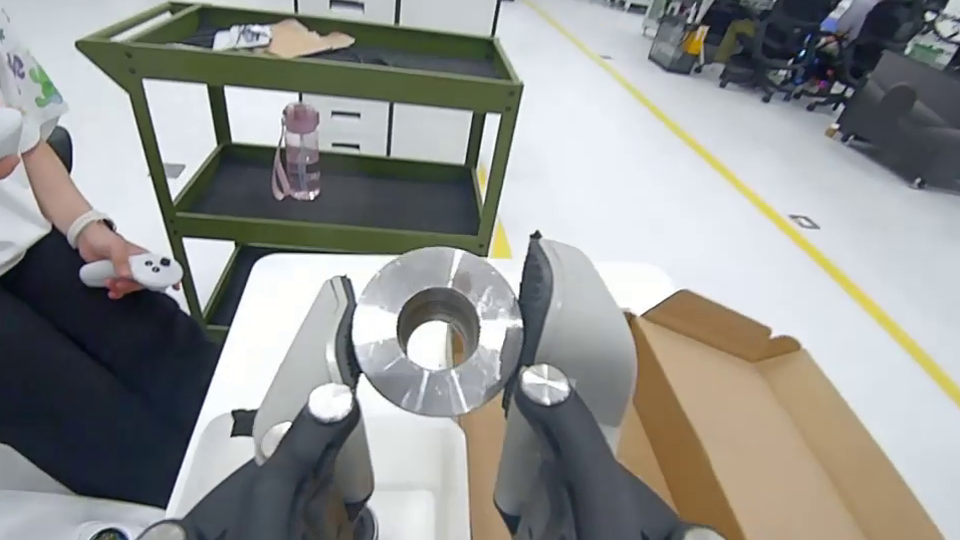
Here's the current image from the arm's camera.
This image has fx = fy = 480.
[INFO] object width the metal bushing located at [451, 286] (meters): 0.041
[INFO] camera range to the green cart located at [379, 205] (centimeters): 112.6
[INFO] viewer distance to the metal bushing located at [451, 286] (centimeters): 11.6
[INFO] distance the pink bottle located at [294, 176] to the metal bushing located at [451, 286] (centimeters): 106.4
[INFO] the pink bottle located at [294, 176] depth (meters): 1.089
